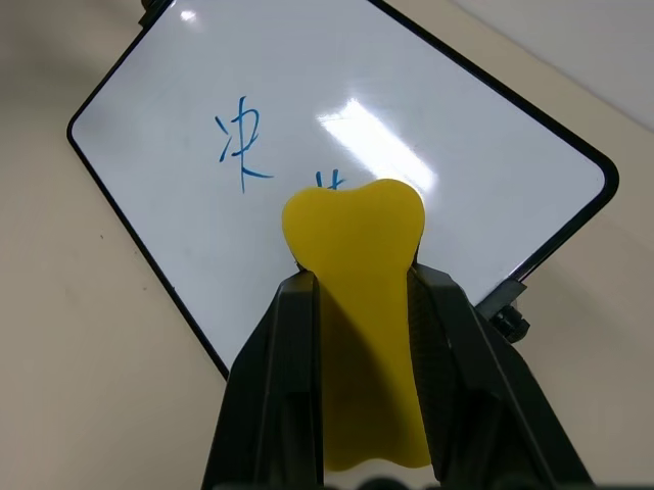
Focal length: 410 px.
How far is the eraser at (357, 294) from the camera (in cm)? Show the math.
True size ≈ 6.4 cm
Edges: (352, 189), (365, 461)
Apparent size = √((365 − 352)² + (461 − 189)²) = 272 px
Depth = focal length × true size ÷ apparent size = 410 × 6.4 ÷ 272 = 9.6 cm
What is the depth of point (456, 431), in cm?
6.6
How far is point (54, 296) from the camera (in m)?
0.236
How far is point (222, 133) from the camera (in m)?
0.210
